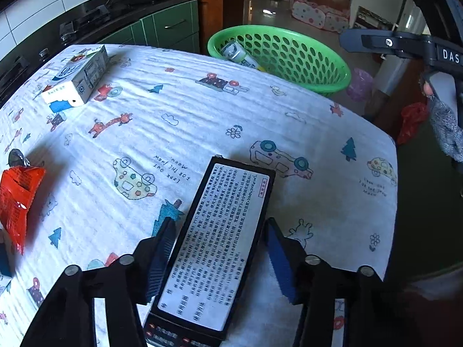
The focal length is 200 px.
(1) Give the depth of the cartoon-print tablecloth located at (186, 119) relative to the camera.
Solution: 17.5 cm
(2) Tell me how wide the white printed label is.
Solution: 3.6 cm
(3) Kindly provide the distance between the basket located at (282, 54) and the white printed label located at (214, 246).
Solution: 47.3 cm
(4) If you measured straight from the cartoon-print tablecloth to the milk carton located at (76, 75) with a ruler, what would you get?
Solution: 15.9 cm
